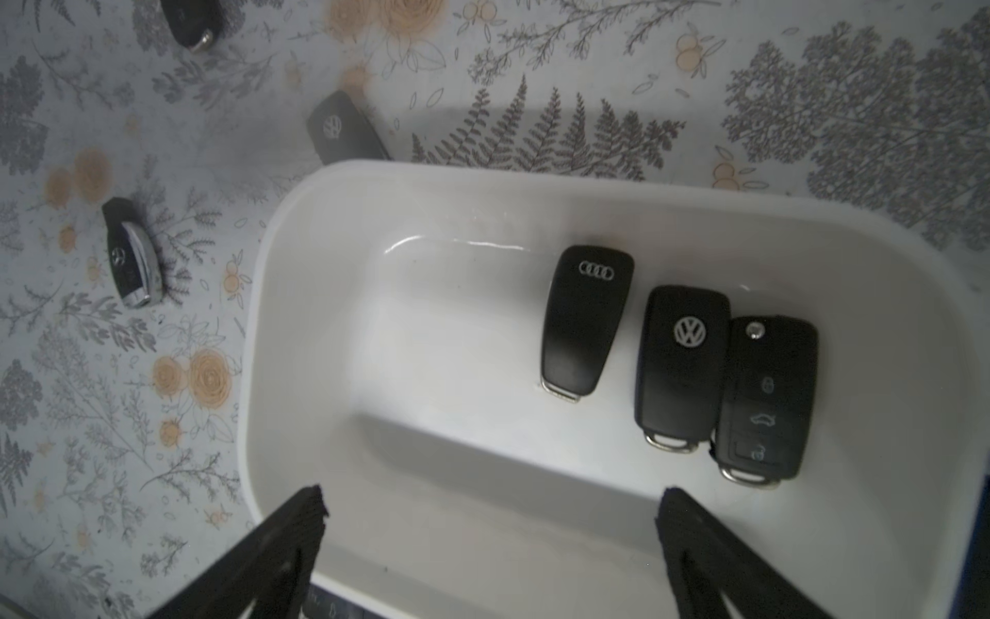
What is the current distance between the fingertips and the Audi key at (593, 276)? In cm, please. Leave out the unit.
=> 10.1
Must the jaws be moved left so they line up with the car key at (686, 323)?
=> no
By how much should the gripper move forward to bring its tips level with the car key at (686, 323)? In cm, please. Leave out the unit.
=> 6.8
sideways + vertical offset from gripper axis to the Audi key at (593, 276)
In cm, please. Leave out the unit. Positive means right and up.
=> 4.6, 3.0
